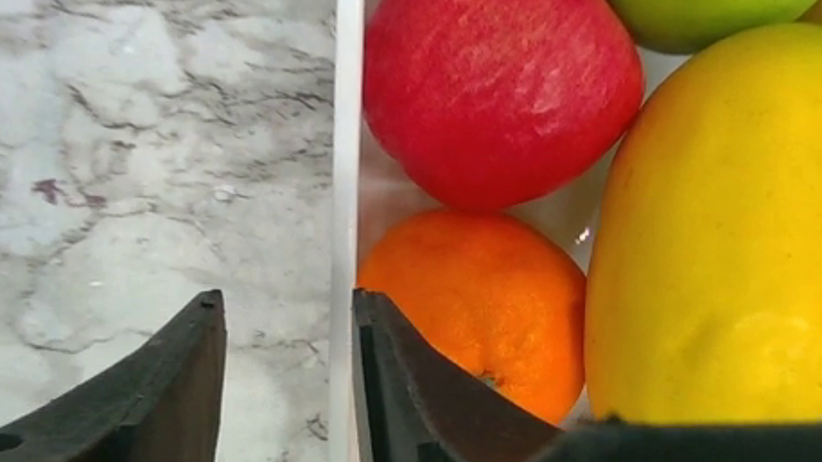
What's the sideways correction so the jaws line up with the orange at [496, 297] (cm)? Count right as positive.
5.3

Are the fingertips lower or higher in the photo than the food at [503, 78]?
lower

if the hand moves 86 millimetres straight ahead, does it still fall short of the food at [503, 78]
no

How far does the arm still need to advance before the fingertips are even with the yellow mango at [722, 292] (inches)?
0.3

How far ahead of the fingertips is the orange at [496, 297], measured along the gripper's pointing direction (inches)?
0.9

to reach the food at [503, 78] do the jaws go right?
yes

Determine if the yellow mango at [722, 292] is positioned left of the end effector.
no

